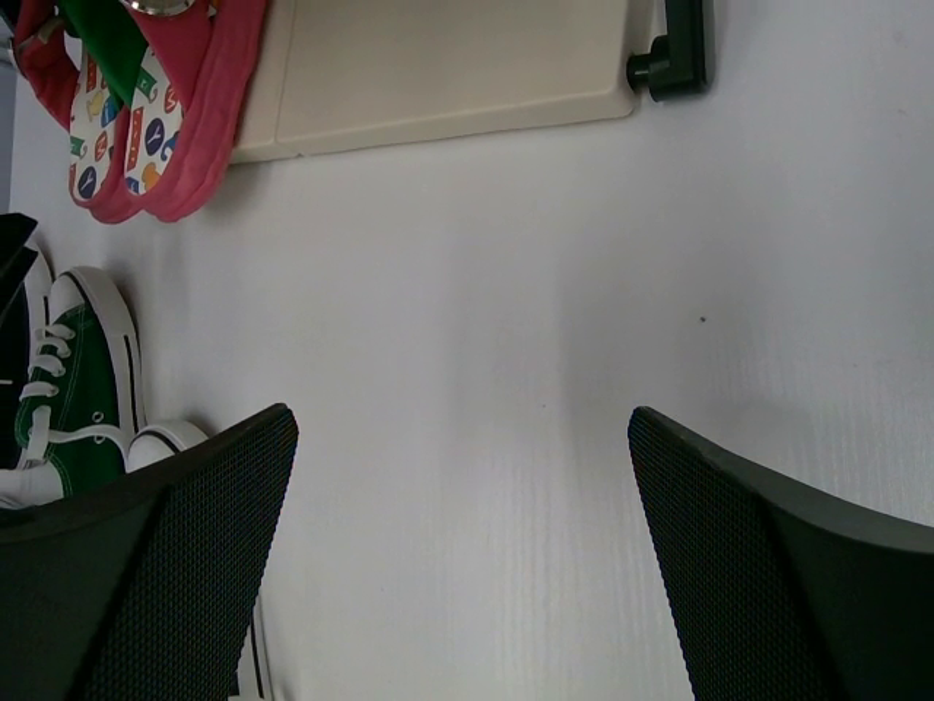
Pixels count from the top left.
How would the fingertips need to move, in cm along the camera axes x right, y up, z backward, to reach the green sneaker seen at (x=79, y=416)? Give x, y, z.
(-29.4, -3.3, -28.2)
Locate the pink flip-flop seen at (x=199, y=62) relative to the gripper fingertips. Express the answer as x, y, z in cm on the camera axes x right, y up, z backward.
(-16.8, 20.0, -20.8)
